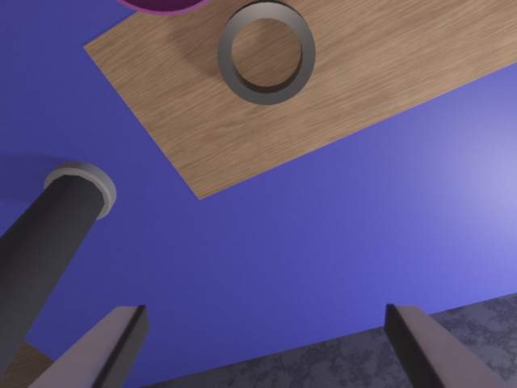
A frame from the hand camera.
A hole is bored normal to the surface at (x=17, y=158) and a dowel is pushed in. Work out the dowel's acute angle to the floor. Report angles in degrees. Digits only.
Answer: 90
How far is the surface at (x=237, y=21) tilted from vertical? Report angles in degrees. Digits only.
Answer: 90
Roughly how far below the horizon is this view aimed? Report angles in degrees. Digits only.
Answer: 55
